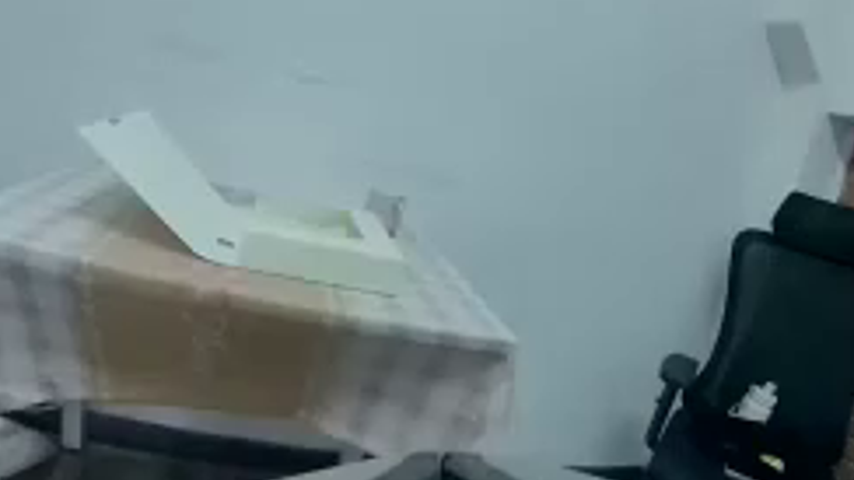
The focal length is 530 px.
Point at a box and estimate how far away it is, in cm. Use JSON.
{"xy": [257, 232], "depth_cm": 72.1}
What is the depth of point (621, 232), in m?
1.474
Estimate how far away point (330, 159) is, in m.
1.234
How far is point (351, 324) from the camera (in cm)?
68.4
